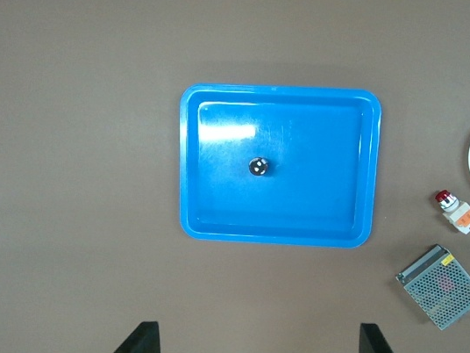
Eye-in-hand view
**Question:** For a 20 cm opening, is the blue tray narrow enough? Reply YES or NO.
**Answer:** NO.

**Question:** I'd like the distance from the camera to the blue tray.
**Answer:** 58.9 cm.

